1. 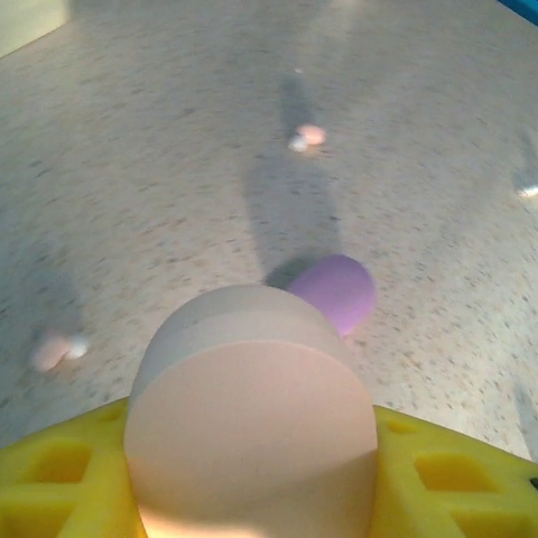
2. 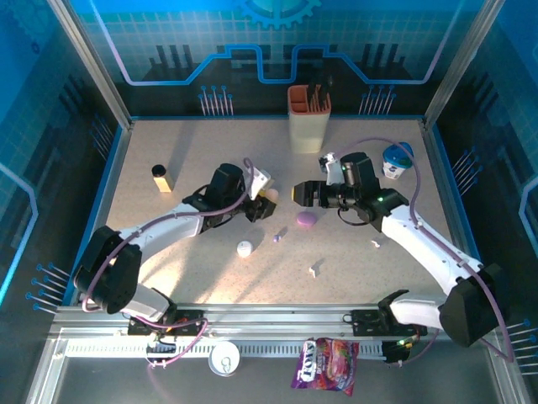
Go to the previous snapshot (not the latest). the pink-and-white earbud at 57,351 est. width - 0.03m
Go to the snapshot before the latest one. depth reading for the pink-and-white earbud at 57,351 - 0.21m
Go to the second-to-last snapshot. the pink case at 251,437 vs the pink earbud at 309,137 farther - the pink earbud
